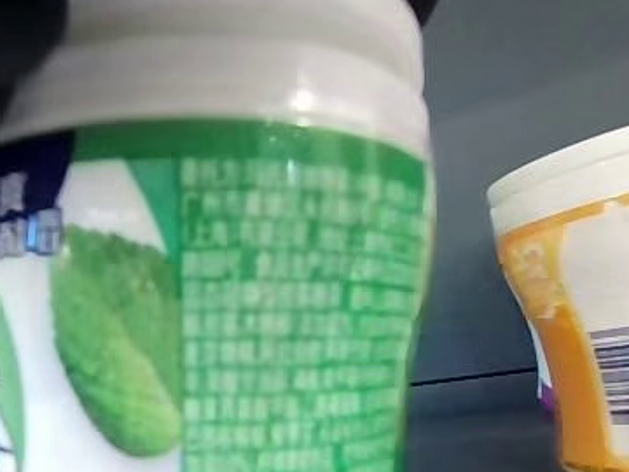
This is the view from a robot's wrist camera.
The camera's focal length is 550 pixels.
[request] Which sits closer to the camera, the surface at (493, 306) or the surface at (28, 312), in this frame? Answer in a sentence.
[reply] Of the surface at (493, 306) and the surface at (28, 312), the shallower in depth is the surface at (28, 312).
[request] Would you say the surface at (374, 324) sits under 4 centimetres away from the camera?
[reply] no
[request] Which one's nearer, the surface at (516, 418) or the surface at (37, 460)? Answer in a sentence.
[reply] Checking the surface at (516, 418) against the surface at (37, 460), the one with less depth is the surface at (37, 460).
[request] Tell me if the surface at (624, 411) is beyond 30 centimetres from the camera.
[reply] no
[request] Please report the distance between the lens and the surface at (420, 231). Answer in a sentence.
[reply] From the lens, the surface at (420, 231) is about 7.2 centimetres away.
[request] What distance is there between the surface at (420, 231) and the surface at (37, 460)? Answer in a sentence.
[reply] From the surface at (420, 231) to the surface at (37, 460) it is 5.3 centimetres.
